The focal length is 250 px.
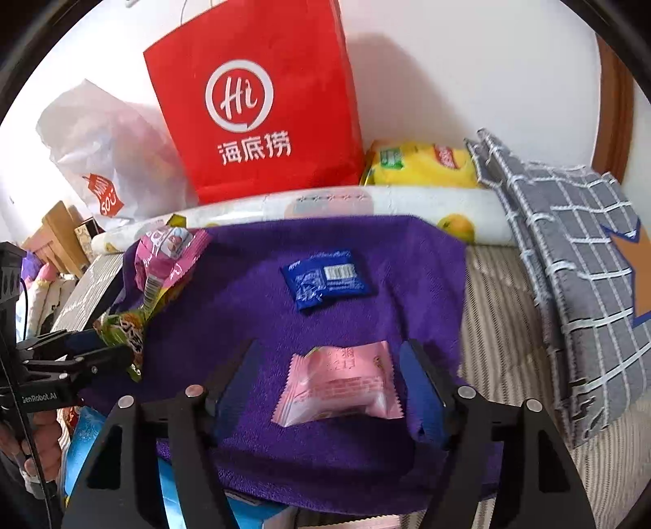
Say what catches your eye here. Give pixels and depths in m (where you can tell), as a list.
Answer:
- printed roll (407, 203): 0.211 m
- small pink packet (338, 386): 0.121 m
- grey checked cloth (570, 252)
- white bag (105, 154)
- blue packet (326, 278): 0.190 m
- yellow pack (424, 164): 0.253 m

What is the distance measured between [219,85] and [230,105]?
0.028 m

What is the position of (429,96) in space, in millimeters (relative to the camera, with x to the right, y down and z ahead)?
(137, -252, 262)

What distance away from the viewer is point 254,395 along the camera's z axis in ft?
0.485

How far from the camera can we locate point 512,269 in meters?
0.194

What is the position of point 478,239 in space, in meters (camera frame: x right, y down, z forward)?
(0.140, -0.036, 0.207)

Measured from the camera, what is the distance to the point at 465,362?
0.486ft

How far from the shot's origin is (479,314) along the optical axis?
0.172 meters

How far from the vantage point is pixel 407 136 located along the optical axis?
31.3 cm

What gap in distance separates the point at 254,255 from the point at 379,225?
12.1cm

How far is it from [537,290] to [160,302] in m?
0.318

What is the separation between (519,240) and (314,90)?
0.752ft

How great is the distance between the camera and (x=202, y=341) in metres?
0.183

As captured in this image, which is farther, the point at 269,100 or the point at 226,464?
the point at 269,100

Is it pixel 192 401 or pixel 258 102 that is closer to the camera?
pixel 192 401

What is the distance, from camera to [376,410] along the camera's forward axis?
0.377 feet

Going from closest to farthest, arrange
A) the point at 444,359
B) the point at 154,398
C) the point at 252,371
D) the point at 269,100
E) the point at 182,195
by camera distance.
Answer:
the point at 252,371
the point at 444,359
the point at 154,398
the point at 269,100
the point at 182,195

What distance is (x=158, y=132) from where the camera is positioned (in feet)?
0.893
